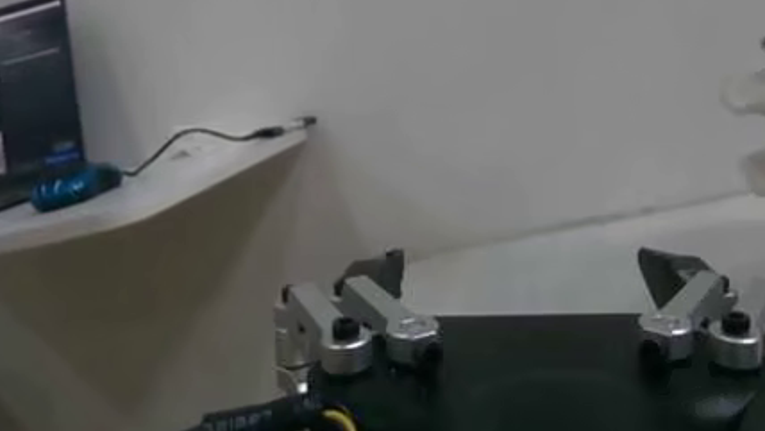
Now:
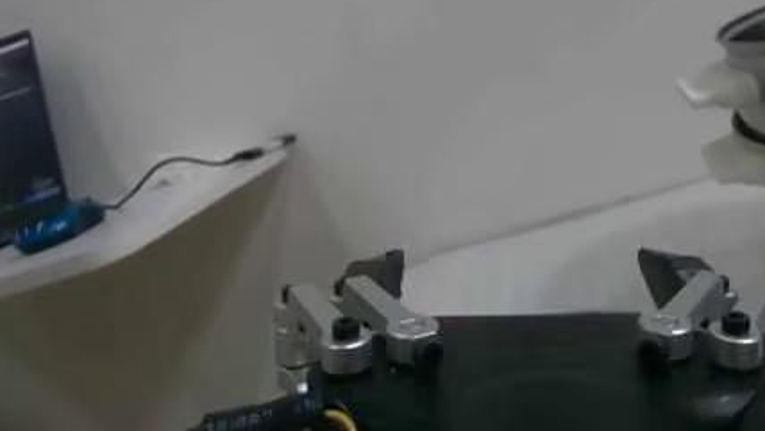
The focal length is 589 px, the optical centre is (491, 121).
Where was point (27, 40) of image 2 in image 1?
[59, 1]
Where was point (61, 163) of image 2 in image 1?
[83, 126]
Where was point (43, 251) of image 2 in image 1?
[58, 210]
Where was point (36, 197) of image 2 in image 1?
[56, 158]
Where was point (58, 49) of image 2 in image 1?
[88, 13]
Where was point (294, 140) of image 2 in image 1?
[314, 122]
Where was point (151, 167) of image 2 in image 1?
[170, 136]
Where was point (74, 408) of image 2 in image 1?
[74, 373]
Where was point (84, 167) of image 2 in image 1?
[105, 132]
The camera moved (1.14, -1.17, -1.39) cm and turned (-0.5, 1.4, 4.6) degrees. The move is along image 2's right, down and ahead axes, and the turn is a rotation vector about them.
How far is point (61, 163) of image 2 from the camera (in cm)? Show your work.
In image 1: (83, 126)
Lens distortion: small
With the camera's turn undone = (83, 126) rotated by (0.5, -1.4, -4.6) degrees = (63, 155)
Parallax in y = 155 - 163 = -8 px, too small to triangulate
Depth: about 81.7 cm
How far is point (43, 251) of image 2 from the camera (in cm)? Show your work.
In image 1: (58, 210)
Lens distortion: small
With the camera's turn undone = (58, 210) rotated by (0.5, -1.4, -4.6) degrees = (45, 242)
Parallax in y = 242 - 251 = -9 px, too small to triangulate
Depth: about 54.5 cm
